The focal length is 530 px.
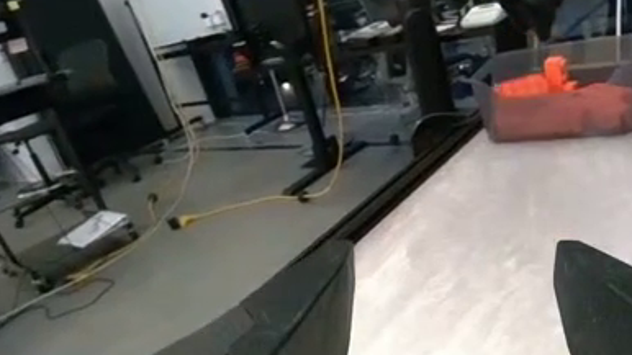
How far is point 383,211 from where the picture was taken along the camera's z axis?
54.3 centimetres

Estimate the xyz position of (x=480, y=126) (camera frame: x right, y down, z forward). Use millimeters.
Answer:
(221, -68, 686)

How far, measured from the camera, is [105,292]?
8.541ft

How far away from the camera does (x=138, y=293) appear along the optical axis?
2.476 m

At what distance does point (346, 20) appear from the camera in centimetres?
271.0

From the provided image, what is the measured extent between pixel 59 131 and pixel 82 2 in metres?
0.847

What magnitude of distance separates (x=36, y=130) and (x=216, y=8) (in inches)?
48.85

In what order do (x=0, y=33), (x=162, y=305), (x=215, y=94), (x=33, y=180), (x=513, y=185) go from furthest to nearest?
(x=215, y=94), (x=33, y=180), (x=0, y=33), (x=162, y=305), (x=513, y=185)

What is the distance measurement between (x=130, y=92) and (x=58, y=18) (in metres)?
0.754

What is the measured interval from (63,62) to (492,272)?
10.202ft

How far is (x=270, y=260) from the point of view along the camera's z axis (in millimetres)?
2355

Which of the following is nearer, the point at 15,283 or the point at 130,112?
the point at 15,283

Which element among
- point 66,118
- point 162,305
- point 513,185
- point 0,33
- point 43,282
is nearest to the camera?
point 513,185

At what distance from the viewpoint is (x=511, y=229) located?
0.441m

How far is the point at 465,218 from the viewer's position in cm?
48.6

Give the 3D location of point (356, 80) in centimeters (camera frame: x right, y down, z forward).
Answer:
(30.4, -70.4, 387.5)

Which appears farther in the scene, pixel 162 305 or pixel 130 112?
pixel 130 112

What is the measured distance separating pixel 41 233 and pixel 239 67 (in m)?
1.654

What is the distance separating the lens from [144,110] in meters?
3.966

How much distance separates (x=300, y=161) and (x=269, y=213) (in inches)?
27.81

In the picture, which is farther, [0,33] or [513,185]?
[0,33]

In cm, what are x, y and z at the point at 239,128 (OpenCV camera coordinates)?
(-59.3, -39.8, 445.3)

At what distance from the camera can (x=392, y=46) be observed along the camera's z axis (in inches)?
88.54
